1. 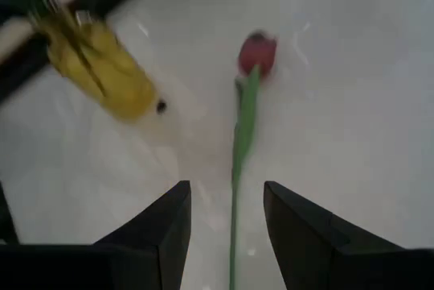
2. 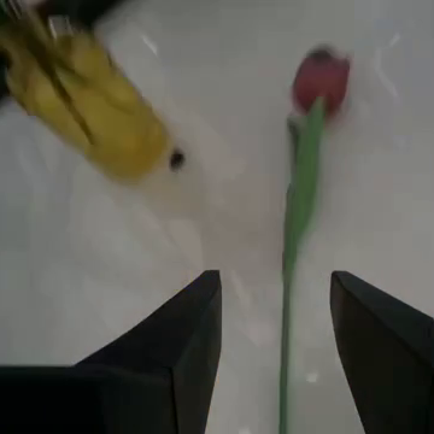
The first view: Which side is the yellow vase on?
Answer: left
